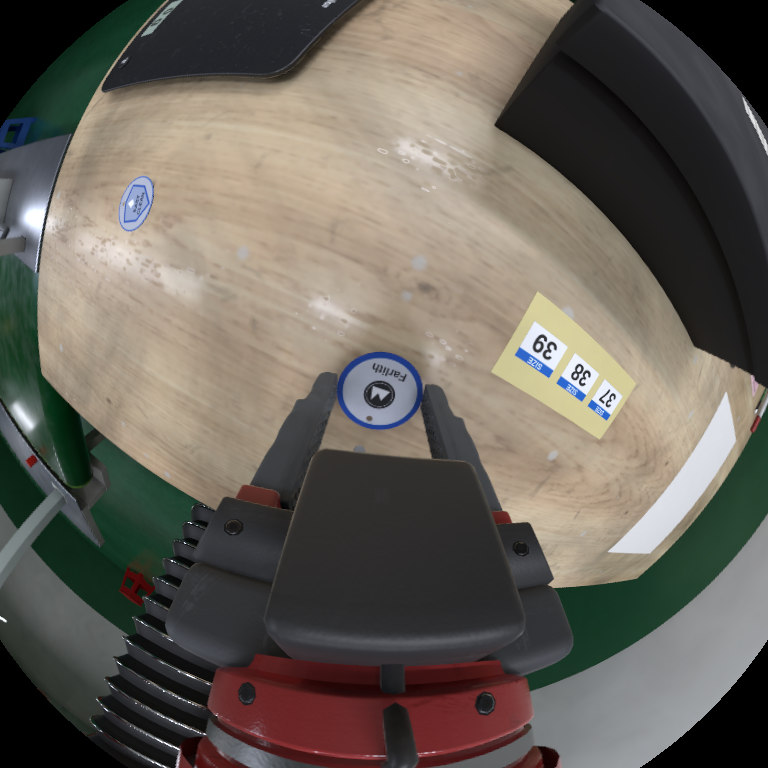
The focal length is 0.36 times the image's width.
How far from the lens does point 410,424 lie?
0.699 ft

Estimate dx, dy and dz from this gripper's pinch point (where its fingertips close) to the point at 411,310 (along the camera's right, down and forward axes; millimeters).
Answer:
(21, -53, 11)

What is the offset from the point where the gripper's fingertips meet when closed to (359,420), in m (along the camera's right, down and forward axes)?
(-0.013, 0.019, 0.007)

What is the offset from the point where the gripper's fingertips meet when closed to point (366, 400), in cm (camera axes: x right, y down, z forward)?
(-0.8, 0.6, 0.1)

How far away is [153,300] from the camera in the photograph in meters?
0.171

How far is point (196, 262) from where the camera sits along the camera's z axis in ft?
0.533

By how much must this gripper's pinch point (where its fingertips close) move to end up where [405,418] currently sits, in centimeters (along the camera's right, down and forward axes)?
(1.6, 1.8, 0.7)

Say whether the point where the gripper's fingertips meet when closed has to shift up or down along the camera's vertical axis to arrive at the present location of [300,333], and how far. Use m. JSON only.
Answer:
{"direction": "up", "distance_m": 0.039}

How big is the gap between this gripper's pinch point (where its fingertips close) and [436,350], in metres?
0.052

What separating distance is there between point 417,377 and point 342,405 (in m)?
0.049

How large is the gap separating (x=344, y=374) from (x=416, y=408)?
0.049 m

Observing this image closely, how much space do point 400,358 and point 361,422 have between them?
0.161 ft

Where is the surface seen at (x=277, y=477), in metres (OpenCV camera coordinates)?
(-0.033, 0.029, 0.080)

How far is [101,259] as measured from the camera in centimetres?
15.0

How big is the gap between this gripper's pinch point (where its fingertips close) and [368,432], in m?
0.059

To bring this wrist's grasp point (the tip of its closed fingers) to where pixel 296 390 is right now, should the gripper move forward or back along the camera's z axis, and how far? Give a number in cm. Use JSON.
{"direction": "forward", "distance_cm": 3.4}

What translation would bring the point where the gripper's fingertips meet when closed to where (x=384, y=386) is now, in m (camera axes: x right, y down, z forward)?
(0.003, -0.003, -0.003)

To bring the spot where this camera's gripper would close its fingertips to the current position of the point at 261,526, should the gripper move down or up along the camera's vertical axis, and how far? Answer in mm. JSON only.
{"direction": "down", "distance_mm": 28}

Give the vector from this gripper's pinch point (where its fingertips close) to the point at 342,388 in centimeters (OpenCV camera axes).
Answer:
(-2.3, -0.2, -0.3)

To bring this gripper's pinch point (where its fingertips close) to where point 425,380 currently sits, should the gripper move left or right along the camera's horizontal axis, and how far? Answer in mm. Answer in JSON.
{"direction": "right", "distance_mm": 32}
